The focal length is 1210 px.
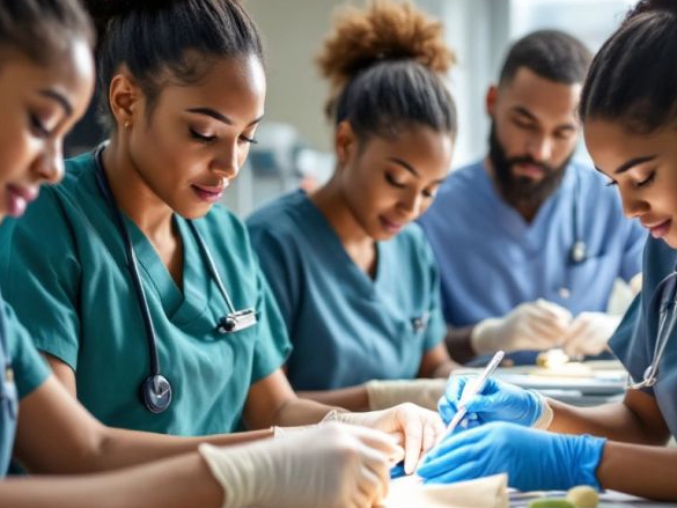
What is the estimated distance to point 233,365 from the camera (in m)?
2.00

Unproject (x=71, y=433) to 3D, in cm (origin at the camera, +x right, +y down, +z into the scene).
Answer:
(-33, 22, 149)

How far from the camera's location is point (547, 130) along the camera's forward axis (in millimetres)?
3121

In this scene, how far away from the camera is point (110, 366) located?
182cm

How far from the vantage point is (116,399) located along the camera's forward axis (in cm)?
183

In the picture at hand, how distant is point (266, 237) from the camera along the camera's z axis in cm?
257

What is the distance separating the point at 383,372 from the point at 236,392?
2.29ft

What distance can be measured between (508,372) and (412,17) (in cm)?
87

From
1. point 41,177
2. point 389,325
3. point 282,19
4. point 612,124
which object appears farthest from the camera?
point 282,19

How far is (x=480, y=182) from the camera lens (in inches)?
127

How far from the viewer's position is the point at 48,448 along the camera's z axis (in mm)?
1482

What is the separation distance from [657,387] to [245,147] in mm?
755

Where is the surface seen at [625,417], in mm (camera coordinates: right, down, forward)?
(456, 260, 1946)

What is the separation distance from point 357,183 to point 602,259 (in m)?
0.92

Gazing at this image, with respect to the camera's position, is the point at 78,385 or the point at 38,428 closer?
the point at 38,428

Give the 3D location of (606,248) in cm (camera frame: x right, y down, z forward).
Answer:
(73, -2, 331)

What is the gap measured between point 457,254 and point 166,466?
1993 millimetres

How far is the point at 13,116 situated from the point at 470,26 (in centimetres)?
330

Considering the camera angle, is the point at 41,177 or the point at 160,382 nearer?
the point at 41,177

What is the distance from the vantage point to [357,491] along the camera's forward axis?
136 cm

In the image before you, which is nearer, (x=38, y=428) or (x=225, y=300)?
(x=38, y=428)

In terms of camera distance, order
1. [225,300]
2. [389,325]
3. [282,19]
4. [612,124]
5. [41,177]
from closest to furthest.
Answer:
1. [41,177]
2. [612,124]
3. [225,300]
4. [389,325]
5. [282,19]

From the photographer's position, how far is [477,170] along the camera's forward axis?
3260 mm
